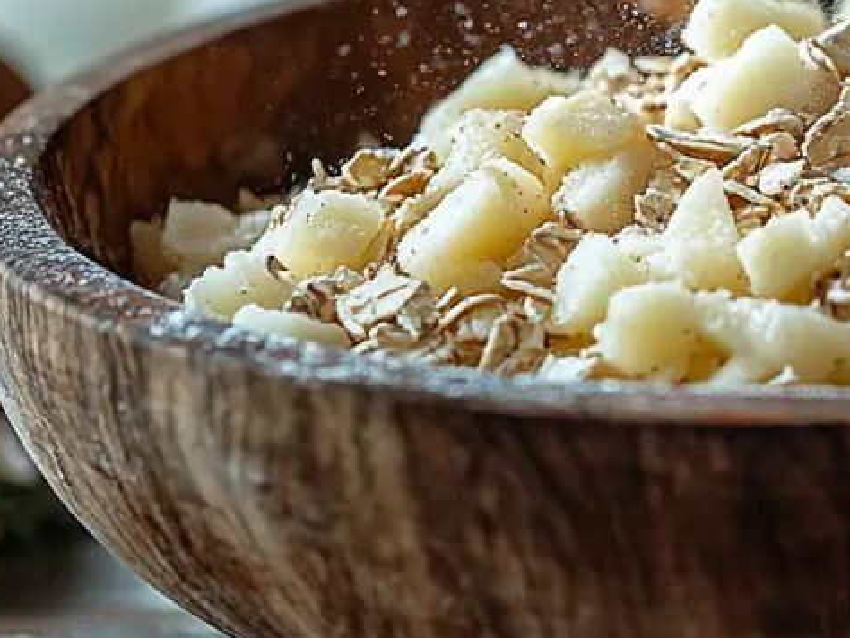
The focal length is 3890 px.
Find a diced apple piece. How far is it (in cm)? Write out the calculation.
Pixel: (494, 94)
Opposite edges: (418, 128), (572, 74)
Span in pixels = √((572 − 418)² + (128 − 74)²) = 163 px
Actual span ≈ 2.9 cm
Distance from the camera = focal length × actual span ÷ span in pixels = 3890 × 2.9 ÷ 163 = 69.2 cm
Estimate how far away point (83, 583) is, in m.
0.75
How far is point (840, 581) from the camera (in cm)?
55.2
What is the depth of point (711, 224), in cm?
61.3
